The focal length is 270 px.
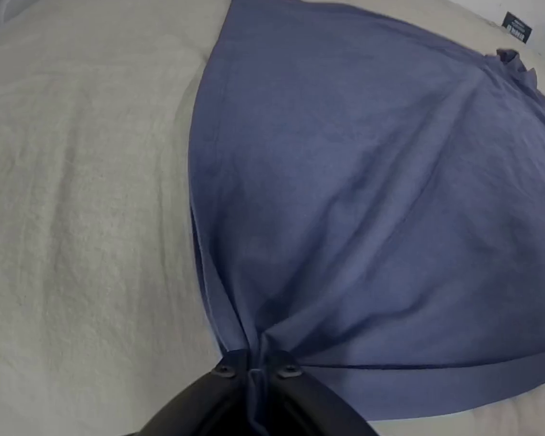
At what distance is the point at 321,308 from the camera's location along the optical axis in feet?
0.395

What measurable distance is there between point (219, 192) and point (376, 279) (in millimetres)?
96

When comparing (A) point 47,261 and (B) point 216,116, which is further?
(B) point 216,116

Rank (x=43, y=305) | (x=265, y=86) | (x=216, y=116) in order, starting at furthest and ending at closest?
(x=265, y=86) → (x=216, y=116) → (x=43, y=305)

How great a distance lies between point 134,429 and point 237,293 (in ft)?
0.279

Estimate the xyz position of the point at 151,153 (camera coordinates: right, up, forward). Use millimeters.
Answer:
(-77, 43, 161)

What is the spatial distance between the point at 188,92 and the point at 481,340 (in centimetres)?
26.4

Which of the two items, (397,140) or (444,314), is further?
(397,140)

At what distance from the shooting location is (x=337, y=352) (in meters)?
0.114

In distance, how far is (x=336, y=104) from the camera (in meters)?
0.193

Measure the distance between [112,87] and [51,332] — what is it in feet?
0.647

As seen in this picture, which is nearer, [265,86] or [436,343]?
[436,343]

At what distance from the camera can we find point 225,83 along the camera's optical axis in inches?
7.75

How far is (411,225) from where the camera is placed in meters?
0.150

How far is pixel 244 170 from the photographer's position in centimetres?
15.6

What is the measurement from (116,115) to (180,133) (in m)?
0.061

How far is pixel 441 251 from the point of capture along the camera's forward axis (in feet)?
0.475

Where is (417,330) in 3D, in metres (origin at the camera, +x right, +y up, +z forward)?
(0.077, -0.057, 0.122)

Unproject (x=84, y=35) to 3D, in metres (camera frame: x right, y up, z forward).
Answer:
(-0.242, 0.247, 0.249)

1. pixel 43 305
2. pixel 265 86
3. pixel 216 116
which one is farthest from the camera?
pixel 265 86

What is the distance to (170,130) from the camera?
0.172 m

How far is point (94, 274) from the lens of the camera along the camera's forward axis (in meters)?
0.122

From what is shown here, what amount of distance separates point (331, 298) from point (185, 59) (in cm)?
23.2
